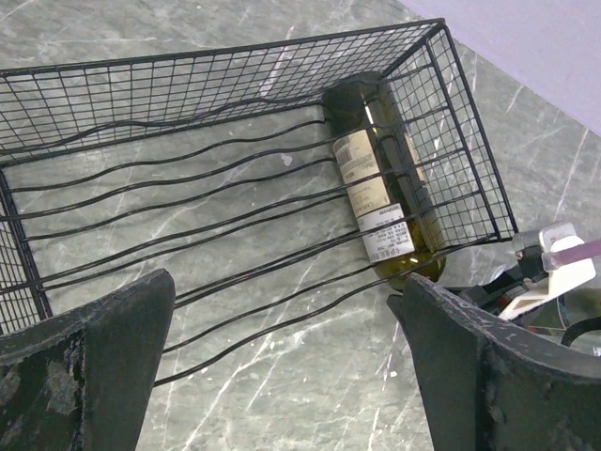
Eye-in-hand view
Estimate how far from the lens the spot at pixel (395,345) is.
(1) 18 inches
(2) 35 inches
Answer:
(1) 18 inches
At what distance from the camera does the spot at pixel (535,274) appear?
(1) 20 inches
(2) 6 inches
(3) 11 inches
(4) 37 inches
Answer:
(3) 11 inches
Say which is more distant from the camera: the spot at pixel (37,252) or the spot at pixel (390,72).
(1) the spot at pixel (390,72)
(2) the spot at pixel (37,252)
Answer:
(1) the spot at pixel (390,72)
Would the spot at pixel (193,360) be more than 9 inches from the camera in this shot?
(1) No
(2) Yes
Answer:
(2) Yes
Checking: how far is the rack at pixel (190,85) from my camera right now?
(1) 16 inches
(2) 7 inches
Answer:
(1) 16 inches
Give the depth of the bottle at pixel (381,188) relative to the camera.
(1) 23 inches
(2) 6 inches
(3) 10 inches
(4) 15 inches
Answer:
(4) 15 inches
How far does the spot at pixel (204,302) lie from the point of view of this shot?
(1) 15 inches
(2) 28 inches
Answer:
(1) 15 inches
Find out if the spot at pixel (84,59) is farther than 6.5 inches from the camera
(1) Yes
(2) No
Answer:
(1) Yes
